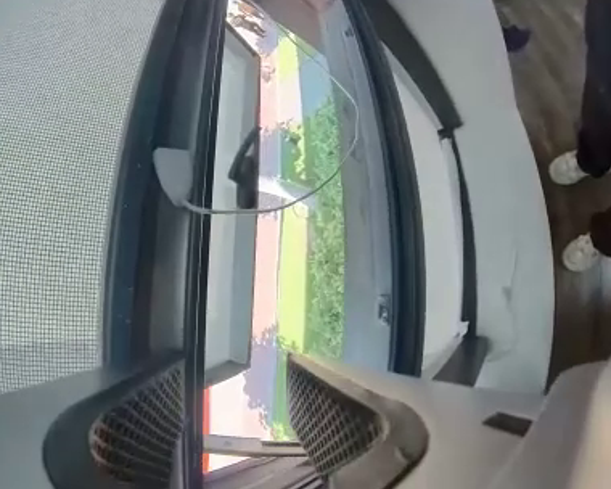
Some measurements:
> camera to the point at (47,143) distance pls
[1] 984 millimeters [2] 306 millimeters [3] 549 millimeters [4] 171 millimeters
4
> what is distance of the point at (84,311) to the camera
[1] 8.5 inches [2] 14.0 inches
1
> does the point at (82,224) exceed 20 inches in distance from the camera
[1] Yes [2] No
2
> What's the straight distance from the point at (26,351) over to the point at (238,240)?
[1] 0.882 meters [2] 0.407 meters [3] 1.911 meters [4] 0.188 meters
2
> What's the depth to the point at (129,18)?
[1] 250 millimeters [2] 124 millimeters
1
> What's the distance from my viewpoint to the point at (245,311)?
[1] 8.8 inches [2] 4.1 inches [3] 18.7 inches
3
